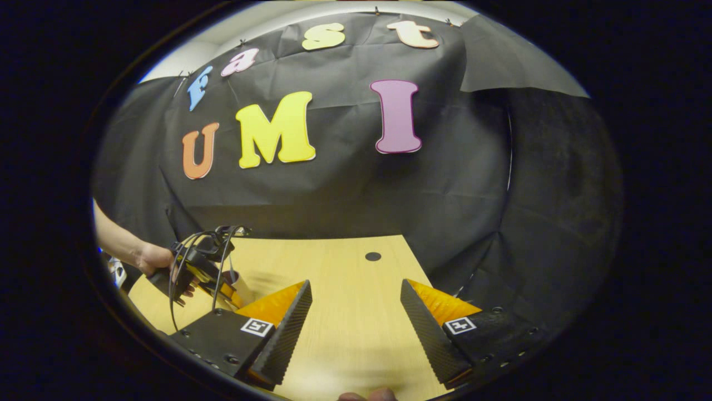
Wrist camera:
Identify the one closer to the camera: the surface at 218,145 or the surface at 466,283.
[1] the surface at 466,283
[2] the surface at 218,145
Answer: [2] the surface at 218,145
Identify the one closer to the camera: the surface at 428,173 or the surface at 261,285.
[1] the surface at 428,173
[2] the surface at 261,285
Answer: [2] the surface at 261,285
Can you tell how far the surface at 340,108 is from the camera?
[1] 78 centimetres
[2] 51 centimetres
[3] 21 centimetres
[4] 33 centimetres
Answer: [2] 51 centimetres
How far off is the surface at 463,152 from whoever took this picture?
[1] 27 centimetres
[2] 50 centimetres
Answer: [2] 50 centimetres
Estimate the true distance between the surface at 466,283 and the surface at 218,145.
[1] 139 centimetres
[2] 69 centimetres
Answer: [1] 139 centimetres
Tell me how far into the scene the surface at 429,187 sits, measured from the camera.
[1] 10 centimetres
[2] 18 centimetres
[3] 58 centimetres
[4] 32 centimetres
Answer: [3] 58 centimetres
In three-dimensional space, how far apart are the surface at 261,285 and the surface at 340,108?
[1] 229 centimetres
[2] 68 centimetres
[3] 124 centimetres
[4] 420 centimetres
Answer: [2] 68 centimetres
